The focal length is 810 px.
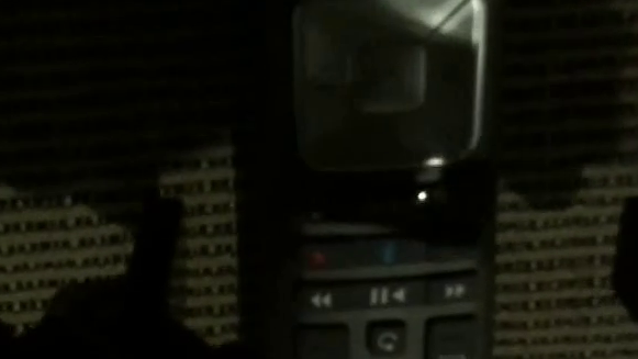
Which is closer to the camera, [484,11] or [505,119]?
[484,11]

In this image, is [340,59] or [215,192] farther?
[215,192]

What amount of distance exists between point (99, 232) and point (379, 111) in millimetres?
64

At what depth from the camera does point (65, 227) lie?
0.536 ft

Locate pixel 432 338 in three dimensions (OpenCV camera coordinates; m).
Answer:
(0.022, 0.032, 0.165)

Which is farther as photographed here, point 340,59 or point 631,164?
point 631,164

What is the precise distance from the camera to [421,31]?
13.9cm

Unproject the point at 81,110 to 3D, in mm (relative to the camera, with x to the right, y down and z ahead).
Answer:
(-46, -13, 154)

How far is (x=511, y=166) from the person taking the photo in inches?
6.93

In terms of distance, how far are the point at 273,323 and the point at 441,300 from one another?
1.31 inches

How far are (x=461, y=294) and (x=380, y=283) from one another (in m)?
0.017

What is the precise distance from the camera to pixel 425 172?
150 mm

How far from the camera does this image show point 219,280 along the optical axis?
0.577ft

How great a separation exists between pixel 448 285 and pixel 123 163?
2.71 inches

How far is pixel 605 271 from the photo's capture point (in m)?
0.192

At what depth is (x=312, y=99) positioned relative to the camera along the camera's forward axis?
141mm

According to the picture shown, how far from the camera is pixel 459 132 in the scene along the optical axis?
5.83 inches

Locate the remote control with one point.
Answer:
(385, 295)
